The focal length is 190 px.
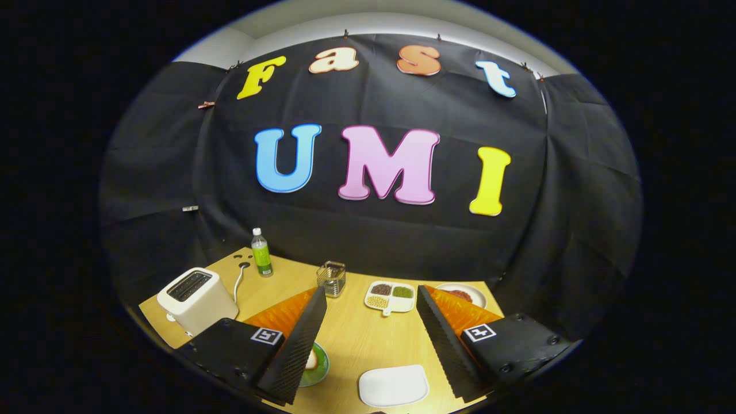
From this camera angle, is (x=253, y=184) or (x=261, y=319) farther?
(x=253, y=184)

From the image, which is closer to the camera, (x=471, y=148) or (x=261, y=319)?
(x=261, y=319)

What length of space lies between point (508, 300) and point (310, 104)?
1437 millimetres

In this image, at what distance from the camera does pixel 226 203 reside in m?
0.81

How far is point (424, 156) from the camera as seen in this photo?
66.1 cm

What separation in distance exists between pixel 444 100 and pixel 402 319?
3.044 feet

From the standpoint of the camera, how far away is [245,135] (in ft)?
2.32

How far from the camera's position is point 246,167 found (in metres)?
0.75

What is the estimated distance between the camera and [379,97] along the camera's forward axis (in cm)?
62.0

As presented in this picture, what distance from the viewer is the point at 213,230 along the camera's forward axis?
2.747 ft

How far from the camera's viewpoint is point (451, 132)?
2.074 ft

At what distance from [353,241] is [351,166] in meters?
0.35

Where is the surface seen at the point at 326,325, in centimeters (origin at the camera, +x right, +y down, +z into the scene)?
(-13.0, 35.5, 43.2)

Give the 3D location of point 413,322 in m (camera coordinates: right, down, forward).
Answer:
(0.118, 0.362, 0.456)

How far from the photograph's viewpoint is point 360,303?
0.55 meters

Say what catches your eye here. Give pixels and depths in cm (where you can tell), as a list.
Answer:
- wooden desk [350, 339]: 38.6 cm
- plain white rounded-rectangle tray [394, 385]
- green plate [318, 368]
- white round plate [473, 292]: 55.1 cm
- small clear square container [332, 279]
- white four-compartment dish [390, 297]: 55.9 cm

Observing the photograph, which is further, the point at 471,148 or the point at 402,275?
the point at 402,275

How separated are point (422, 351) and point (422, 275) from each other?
460mm
